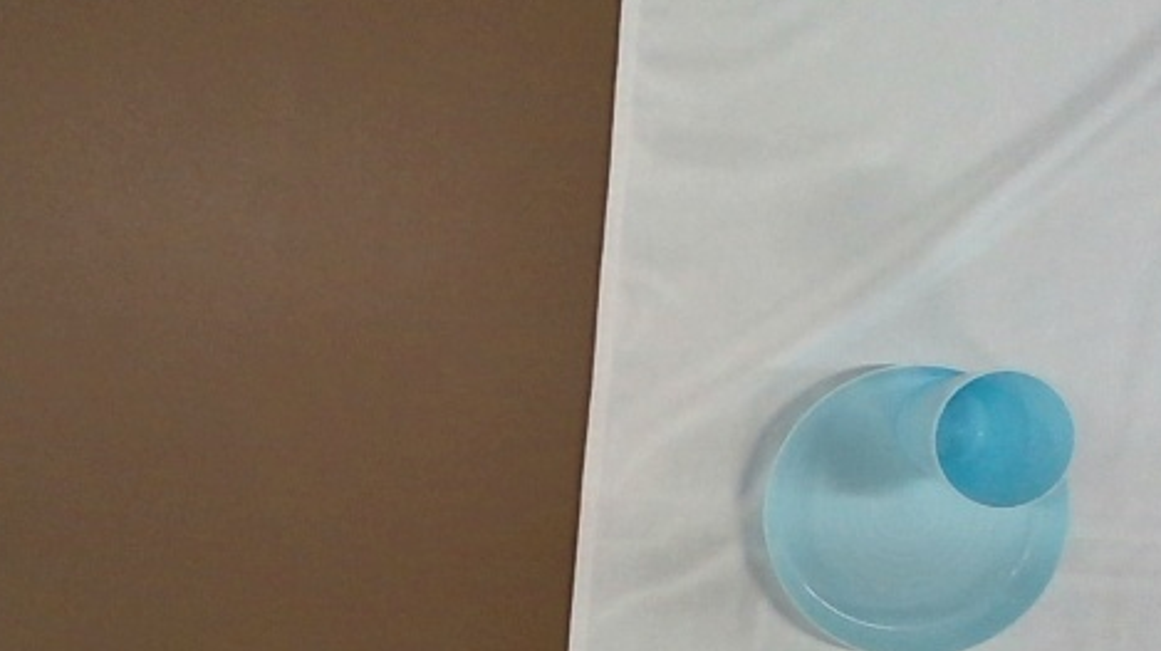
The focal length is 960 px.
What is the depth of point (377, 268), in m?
0.608
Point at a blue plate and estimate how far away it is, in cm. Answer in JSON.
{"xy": [912, 570], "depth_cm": 59.8}
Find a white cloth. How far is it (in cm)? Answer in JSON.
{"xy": [944, 63], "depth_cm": 57.6}
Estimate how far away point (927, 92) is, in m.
0.578
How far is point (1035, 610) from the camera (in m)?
0.598
